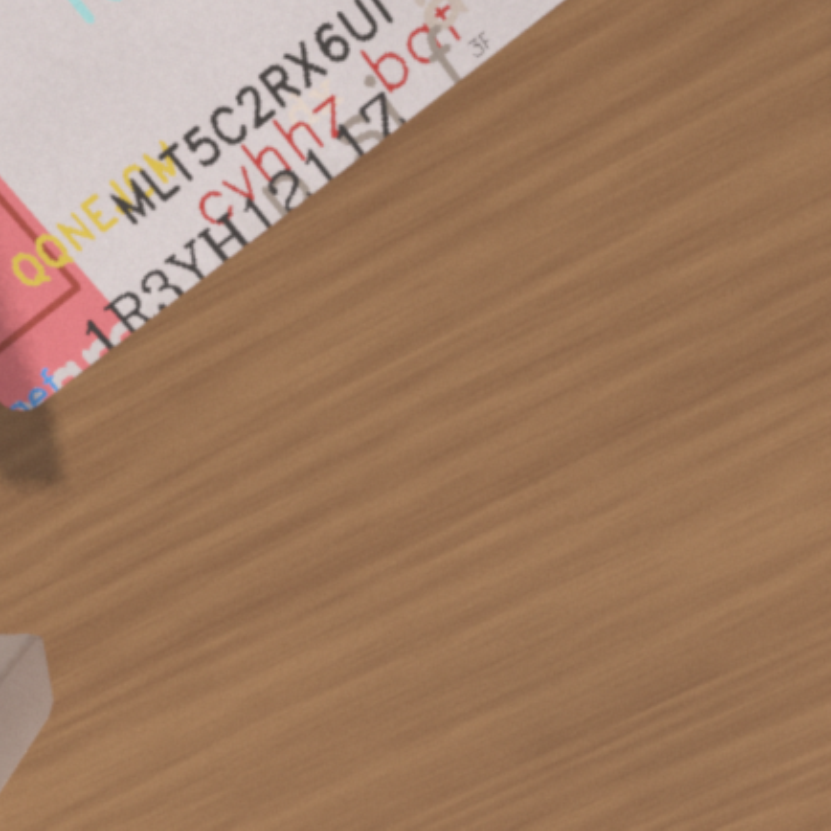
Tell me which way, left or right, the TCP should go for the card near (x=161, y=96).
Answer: left
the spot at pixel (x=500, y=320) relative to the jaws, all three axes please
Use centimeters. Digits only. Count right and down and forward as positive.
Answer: (0.0, -3.2, 2.1)
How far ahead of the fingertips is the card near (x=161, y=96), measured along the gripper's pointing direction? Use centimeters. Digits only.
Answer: 2.0
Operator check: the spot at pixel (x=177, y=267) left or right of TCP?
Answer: left
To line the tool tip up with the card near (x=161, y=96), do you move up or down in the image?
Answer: up
